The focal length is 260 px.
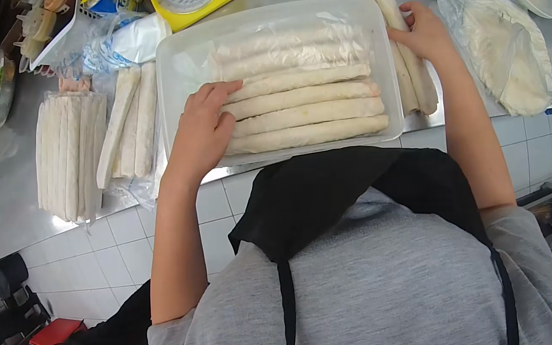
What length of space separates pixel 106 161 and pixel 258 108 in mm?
280

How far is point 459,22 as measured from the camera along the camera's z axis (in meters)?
0.31

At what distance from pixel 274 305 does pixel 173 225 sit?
15.3 cm

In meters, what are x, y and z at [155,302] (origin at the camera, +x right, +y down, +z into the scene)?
(-0.151, 0.150, 0.262)

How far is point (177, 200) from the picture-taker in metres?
0.25

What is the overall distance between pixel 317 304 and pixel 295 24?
0.32m

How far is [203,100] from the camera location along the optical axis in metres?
0.28

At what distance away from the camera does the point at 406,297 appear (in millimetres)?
124

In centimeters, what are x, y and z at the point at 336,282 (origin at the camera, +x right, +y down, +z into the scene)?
(3.5, 6.6, 14.3)

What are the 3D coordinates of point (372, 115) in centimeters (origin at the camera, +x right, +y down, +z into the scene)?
(11.8, -7.3, 30.3)

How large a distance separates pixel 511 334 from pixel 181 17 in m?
0.54

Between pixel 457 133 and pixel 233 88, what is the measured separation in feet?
0.91

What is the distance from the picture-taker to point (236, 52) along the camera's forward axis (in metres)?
0.33

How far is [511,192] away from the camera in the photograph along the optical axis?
0.21m

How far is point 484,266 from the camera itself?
0.12m

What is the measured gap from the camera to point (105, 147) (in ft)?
1.24

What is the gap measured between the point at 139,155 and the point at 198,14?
9.92 inches

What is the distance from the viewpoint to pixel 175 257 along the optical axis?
25.1cm
